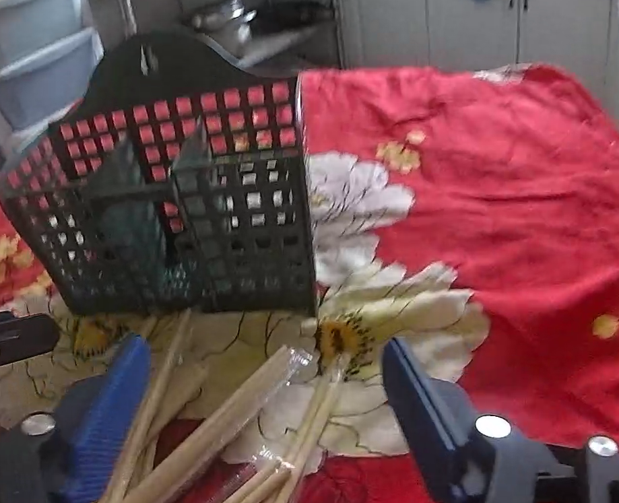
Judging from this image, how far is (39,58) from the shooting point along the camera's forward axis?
2.246 ft

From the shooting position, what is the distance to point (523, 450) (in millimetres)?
68

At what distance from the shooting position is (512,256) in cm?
24.9

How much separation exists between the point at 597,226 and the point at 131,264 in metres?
0.323

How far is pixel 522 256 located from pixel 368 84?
33.1 cm

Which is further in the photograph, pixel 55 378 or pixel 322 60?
pixel 322 60

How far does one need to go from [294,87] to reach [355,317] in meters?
0.130

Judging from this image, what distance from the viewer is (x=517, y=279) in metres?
0.234

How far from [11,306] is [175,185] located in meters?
0.187

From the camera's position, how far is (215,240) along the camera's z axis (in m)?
0.207

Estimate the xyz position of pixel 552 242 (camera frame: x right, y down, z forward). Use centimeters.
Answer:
(16.9, -0.5, 25.1)

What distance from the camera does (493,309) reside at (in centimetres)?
20.8

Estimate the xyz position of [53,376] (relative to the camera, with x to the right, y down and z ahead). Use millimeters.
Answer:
(-156, 79, 212)

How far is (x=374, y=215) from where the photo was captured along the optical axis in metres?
0.298

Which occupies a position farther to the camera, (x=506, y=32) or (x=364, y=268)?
(x=506, y=32)

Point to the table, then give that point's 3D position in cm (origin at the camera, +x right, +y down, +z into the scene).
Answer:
(539, 234), at (16.3, -1.1, 25.9)

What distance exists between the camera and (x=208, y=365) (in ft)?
0.702

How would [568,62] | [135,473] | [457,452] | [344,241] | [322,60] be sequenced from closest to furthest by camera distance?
[457,452], [135,473], [344,241], [568,62], [322,60]
